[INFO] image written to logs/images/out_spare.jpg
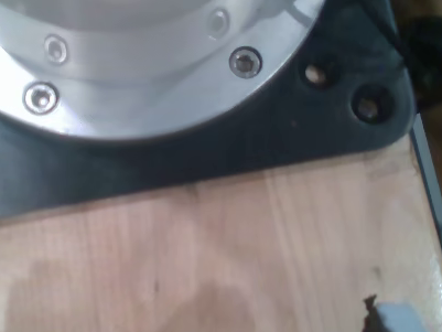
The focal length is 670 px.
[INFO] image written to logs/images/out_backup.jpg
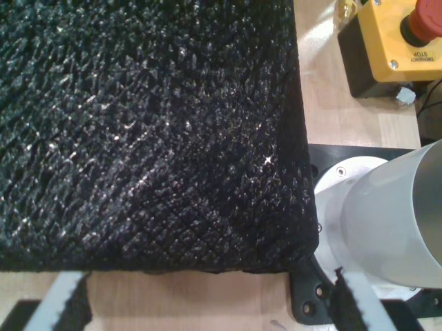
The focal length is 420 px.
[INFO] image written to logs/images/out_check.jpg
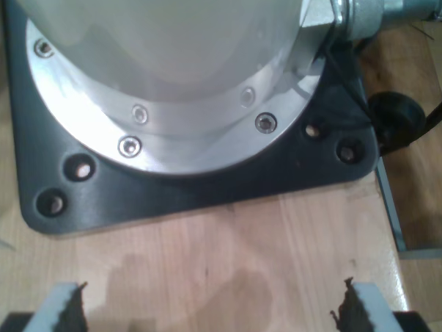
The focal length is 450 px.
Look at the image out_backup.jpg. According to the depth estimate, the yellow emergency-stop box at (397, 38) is 338 mm from the camera.
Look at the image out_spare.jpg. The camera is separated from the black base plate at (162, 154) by 181 mm.
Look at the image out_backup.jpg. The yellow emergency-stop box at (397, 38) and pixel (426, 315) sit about 229 mm from each other.
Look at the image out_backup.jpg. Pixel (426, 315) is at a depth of 354 mm.
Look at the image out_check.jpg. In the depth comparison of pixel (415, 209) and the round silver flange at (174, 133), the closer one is the round silver flange at (174, 133).
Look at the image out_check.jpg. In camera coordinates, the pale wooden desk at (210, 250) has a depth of 181 mm.
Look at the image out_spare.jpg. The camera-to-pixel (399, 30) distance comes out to 198 mm.
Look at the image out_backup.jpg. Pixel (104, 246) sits 218 mm from the camera.
